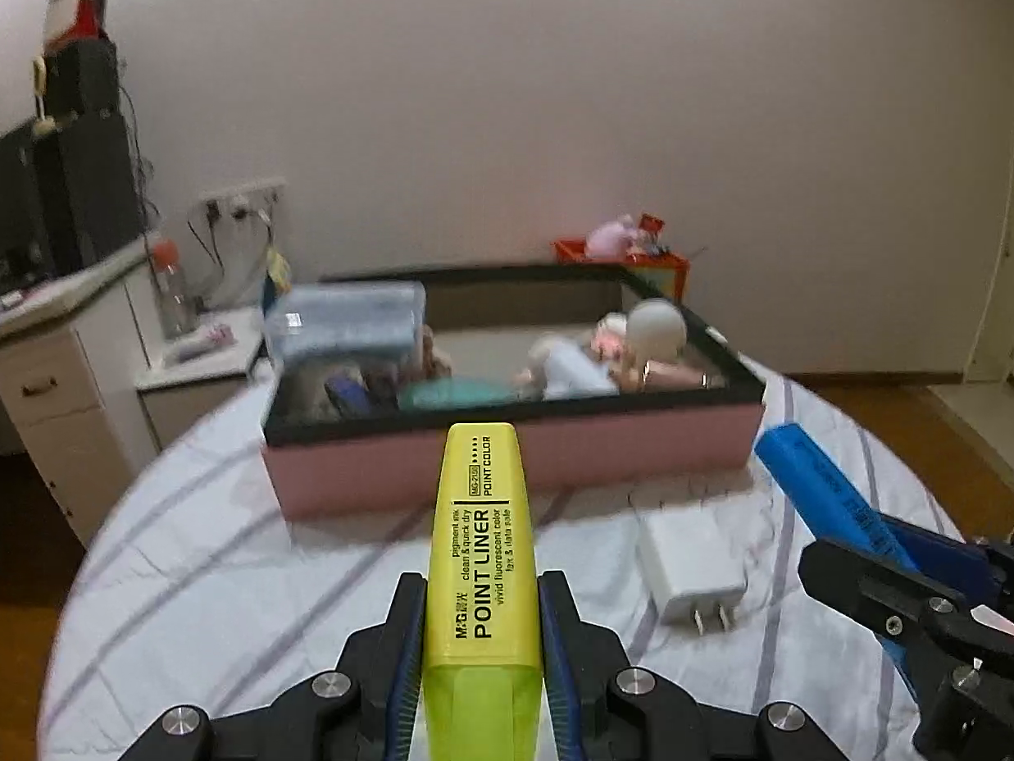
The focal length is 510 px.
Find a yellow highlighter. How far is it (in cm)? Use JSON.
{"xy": [481, 681], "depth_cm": 9.5}
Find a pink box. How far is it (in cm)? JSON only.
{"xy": [367, 462], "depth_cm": 24.3}
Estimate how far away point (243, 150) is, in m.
1.028
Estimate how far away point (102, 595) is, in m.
0.203
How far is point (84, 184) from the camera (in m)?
0.742
